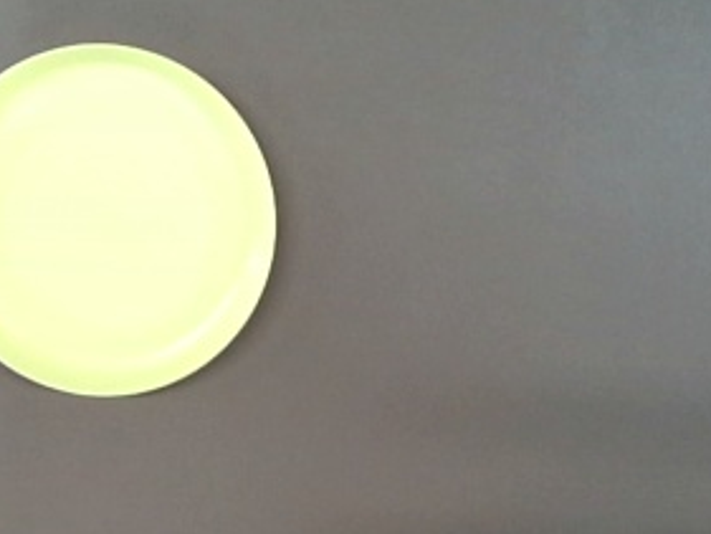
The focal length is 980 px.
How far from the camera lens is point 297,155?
0.543 meters

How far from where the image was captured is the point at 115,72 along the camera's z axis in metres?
0.520

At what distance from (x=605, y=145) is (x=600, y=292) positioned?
79 millimetres

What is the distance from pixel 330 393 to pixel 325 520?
0.075m

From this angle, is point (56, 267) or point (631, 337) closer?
point (56, 267)

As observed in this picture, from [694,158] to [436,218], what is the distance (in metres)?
0.140

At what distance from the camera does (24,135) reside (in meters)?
0.517

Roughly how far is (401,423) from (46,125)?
0.255 metres

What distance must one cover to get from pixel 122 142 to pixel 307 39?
4.39 inches

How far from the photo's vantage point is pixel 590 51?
0.558 metres

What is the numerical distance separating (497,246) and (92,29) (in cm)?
24.7

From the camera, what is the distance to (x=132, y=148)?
0.527m

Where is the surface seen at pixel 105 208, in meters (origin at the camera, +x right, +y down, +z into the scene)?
(-0.137, -0.032, 0.529)

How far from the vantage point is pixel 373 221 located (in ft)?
1.808

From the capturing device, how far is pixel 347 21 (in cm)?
54.0

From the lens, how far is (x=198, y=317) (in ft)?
1.768

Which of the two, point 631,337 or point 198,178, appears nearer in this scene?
point 198,178

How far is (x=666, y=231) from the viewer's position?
1.870 feet

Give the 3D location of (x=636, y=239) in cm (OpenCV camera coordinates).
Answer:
(15.0, -1.3, 56.9)

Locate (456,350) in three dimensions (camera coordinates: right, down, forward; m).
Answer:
(0.055, 0.048, 0.562)
